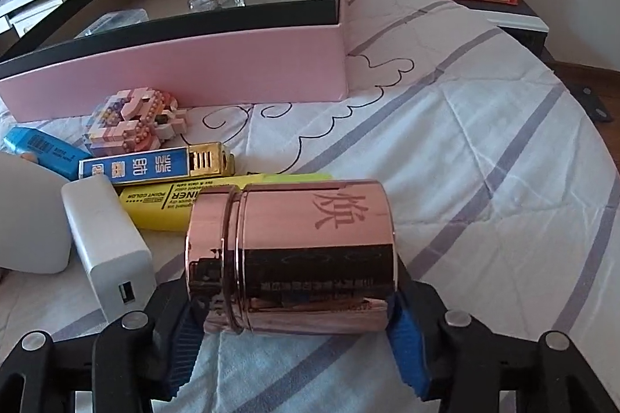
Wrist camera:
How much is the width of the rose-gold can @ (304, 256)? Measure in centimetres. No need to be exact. Roughly 5 centimetres.
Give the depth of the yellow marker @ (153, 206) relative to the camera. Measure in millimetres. Estimated at 147 millimetres.
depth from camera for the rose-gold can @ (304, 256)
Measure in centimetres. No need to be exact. Depth: 9 centimetres.
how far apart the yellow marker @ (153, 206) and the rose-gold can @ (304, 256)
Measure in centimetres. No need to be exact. That's roughly 9 centimetres.
